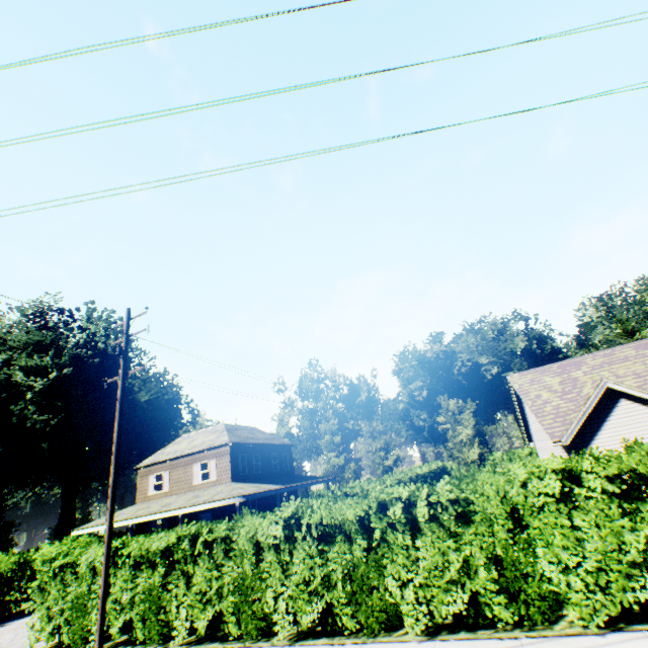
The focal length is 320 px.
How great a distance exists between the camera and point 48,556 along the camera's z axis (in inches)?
520

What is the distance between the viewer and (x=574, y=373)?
19547 mm

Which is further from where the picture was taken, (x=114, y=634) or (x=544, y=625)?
(x=114, y=634)

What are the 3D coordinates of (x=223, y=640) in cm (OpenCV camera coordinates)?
(-310, 975, 998)

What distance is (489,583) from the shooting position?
7523 mm

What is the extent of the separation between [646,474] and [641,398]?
436 inches

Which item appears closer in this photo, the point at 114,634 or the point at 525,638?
the point at 525,638

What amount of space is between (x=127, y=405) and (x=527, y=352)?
68.8 m

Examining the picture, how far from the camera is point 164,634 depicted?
11.5 metres

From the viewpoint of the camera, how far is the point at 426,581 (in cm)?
785

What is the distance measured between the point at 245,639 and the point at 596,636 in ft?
27.8

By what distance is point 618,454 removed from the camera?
8.12 m

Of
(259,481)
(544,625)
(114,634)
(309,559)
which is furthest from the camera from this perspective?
(259,481)

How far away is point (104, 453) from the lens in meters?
47.8

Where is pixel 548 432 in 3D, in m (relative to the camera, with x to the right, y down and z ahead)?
(11.25, 5.46, 16.25)

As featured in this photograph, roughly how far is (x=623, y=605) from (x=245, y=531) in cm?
956

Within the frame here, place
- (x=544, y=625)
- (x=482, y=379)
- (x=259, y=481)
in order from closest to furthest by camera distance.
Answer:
(x=544, y=625)
(x=259, y=481)
(x=482, y=379)

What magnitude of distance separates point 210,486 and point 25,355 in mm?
34871

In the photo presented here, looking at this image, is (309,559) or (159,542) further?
(159,542)

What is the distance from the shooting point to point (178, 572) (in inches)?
424

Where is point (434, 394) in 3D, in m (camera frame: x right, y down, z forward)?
(18.62, 11.82, 54.41)

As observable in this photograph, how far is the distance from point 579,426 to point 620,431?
4.94 feet

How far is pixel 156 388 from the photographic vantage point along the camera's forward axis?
45.0m
